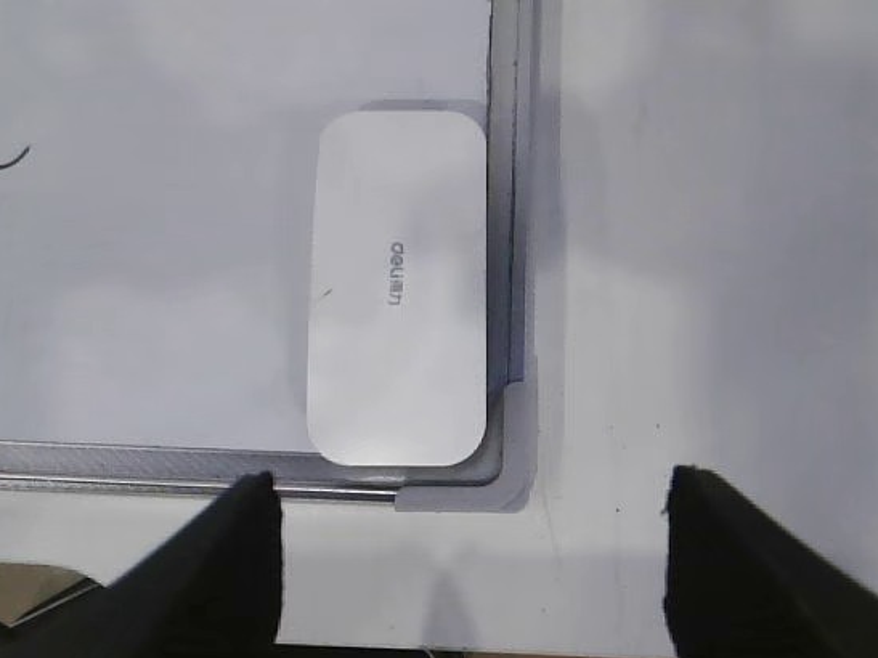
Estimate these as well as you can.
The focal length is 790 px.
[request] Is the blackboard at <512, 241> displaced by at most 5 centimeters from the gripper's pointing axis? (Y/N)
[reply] Y
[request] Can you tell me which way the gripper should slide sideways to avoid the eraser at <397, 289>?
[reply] right
